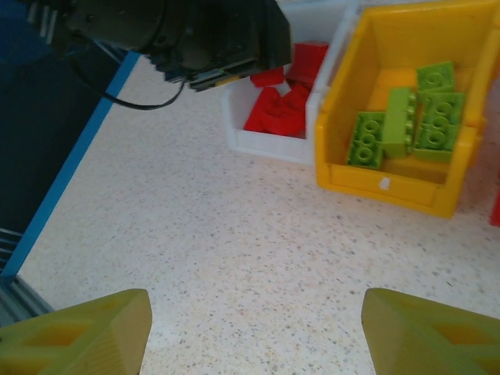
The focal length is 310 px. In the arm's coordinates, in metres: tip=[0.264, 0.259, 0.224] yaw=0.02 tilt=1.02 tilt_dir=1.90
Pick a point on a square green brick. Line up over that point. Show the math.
Square green brick: pixel (434, 78)
Spot straight below the gripper: (368, 333)
Offset right in the image ~ 0.107 m
Offset up in the image ~ 0.224 m
Image right, in the arm's axes = (cos(yaw), sin(yaw)) = (cos(0.02), sin(0.02)) = (1.000, 0.020)
Image up, in the arm's axes = (-sin(yaw), cos(yaw)) = (-0.020, 1.000)
Move = offset right * image right + offset up * image up = 0.107 * (1.000, 0.020) + 0.224 * (-0.020, 1.000) = (0.103, 0.226) m
Target = tip + move = (0.264, 0.259) + (0.103, 0.226) = (0.367, 0.485) m
Length of the move = sqrt(0.103**2 + 0.226**2) = 0.248 m
Lined up already (within 0.02 m)? 0.248 >= 0.02, so no
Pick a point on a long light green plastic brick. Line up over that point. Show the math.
Long light green plastic brick: pixel (401, 107)
Spot straight below the gripper: (368, 333)
Offset right in the image ~ 0.072 m
Offset up in the image ~ 0.194 m
Image right, in the arm's axes = (cos(yaw), sin(yaw)) = (cos(0.02), sin(0.02)) = (1.000, 0.020)
Image up, in the arm's axes = (-sin(yaw), cos(yaw)) = (-0.020, 1.000)
Move = offset right * image right + offset up * image up = 0.072 * (1.000, 0.020) + 0.194 * (-0.020, 1.000) = (0.068, 0.195) m
Target = tip + move = (0.264, 0.259) + (0.068, 0.195) = (0.332, 0.454) m
Length of the move = sqrt(0.068**2 + 0.195**2) = 0.207 m
Lined up already (within 0.02 m)? 0.207 >= 0.02, so no
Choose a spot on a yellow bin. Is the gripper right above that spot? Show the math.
Yellow bin: pixel (398, 39)
Spot straight below the gripper: (368, 333)
Offset right in the image ~ 0.086 m
Offset up in the image ~ 0.266 m
Image right, in the arm's axes = (cos(yaw), sin(yaw)) = (cos(0.02), sin(0.02)) = (1.000, 0.020)
Image up, in the arm's axes = (-sin(yaw), cos(yaw)) = (-0.020, 1.000)
Move = offset right * image right + offset up * image up = 0.086 * (1.000, 0.020) + 0.266 * (-0.020, 1.000) = (0.081, 0.268) m
Target = tip + move = (0.264, 0.259) + (0.081, 0.268) = (0.345, 0.527) m
Length of the move = sqrt(0.081**2 + 0.268**2) = 0.280 m
Lined up (within 0.02 m)? 0.280 >= 0.02, so no
